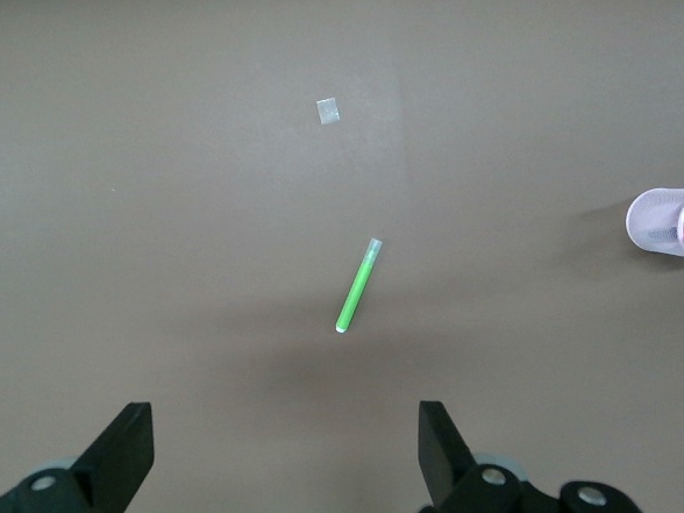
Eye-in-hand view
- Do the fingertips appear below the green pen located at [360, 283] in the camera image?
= yes
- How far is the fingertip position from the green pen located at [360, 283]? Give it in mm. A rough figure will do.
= 428
